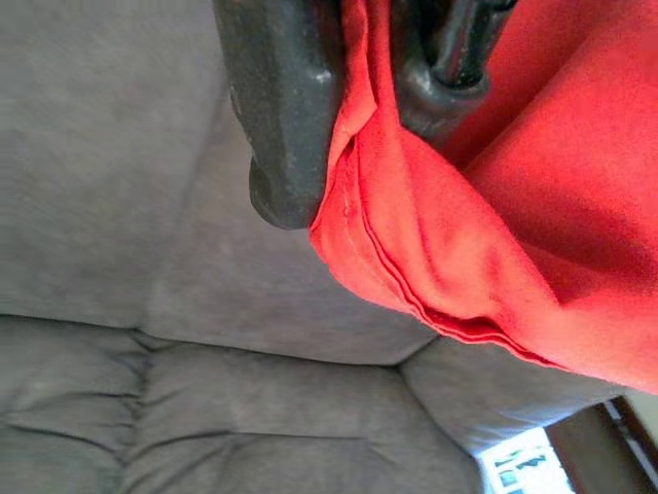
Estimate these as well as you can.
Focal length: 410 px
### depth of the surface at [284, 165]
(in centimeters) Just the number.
6.1

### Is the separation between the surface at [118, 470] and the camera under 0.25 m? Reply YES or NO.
NO.

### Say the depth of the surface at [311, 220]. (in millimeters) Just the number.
69

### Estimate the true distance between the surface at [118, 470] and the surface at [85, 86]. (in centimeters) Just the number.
50.0

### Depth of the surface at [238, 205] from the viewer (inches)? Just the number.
17.1

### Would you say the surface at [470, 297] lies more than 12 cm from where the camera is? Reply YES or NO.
NO.

